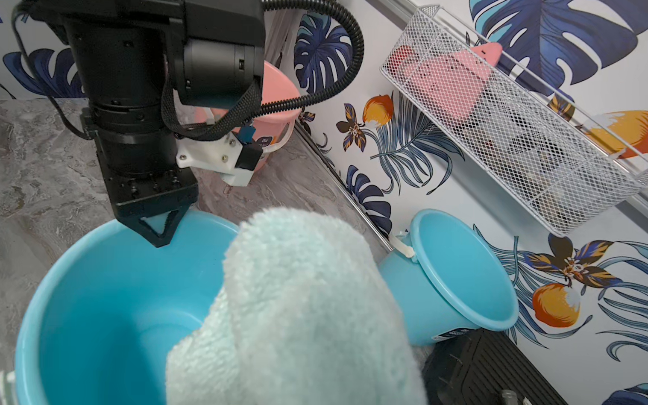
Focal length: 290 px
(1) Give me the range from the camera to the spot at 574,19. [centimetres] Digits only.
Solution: 47.2
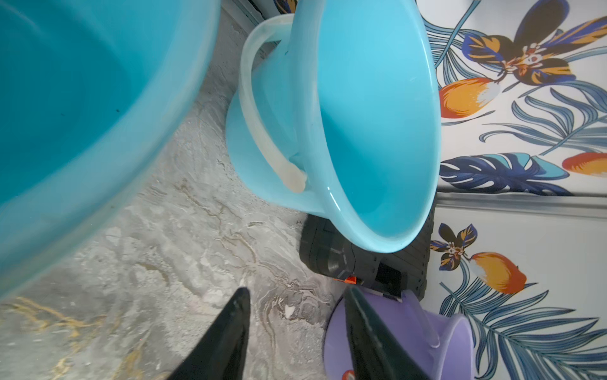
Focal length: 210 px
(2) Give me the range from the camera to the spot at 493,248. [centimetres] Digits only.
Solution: 47.8
